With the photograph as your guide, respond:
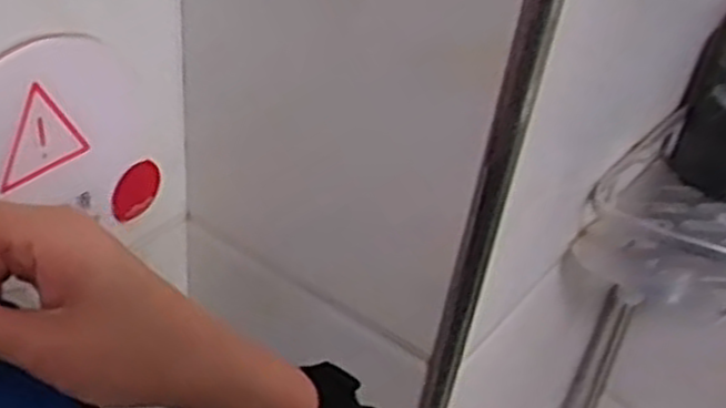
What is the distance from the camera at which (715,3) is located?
0.633 metres

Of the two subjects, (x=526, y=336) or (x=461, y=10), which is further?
(x=526, y=336)

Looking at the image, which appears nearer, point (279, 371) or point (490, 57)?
point (279, 371)

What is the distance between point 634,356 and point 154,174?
51.0cm

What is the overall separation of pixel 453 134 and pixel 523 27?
2.48 inches

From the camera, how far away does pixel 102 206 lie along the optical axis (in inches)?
19.86

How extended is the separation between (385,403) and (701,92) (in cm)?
30.4

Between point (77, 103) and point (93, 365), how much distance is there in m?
0.194

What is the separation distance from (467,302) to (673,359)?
415 millimetres

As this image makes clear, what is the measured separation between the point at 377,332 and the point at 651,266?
195 mm

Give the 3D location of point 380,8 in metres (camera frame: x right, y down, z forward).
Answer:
(0.007, -0.089, 0.409)

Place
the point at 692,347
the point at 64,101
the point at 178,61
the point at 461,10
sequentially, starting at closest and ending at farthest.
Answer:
the point at 461,10, the point at 64,101, the point at 178,61, the point at 692,347

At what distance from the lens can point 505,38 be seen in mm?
390

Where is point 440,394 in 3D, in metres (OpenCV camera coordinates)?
(0.044, 0.112, 0.525)

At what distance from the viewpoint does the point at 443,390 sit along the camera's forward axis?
0.524 metres

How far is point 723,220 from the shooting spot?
0.647 metres

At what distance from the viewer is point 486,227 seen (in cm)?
44.7

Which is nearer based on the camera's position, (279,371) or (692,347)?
(279,371)

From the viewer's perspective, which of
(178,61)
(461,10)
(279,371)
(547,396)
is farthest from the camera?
(547,396)

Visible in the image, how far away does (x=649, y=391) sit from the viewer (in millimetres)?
848

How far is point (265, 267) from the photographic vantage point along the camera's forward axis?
0.563m

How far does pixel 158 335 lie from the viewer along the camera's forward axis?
0.319 metres

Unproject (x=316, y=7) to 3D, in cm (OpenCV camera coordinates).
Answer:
(-2.3, -9.5, 43.3)
